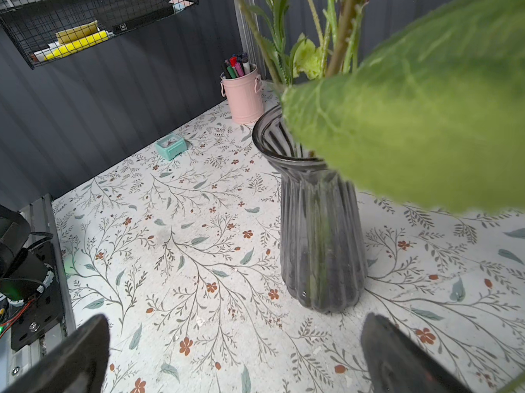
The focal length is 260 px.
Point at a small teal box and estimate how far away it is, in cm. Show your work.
Pixel: (171, 146)
Edges: (159, 154), (183, 137)
Span in pixels = sqrt((183 - 159)^2 + (154 - 137)^2) = 29 px
Actual span: about 7.1 cm
Depth = focal length * actual span / span in pixels = 260 * 7.1 / 29 = 63.7 cm
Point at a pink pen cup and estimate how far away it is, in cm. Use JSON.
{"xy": [242, 94], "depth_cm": 65.6}
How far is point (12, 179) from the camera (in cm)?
64.0
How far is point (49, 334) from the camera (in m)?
0.382
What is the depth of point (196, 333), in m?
0.330
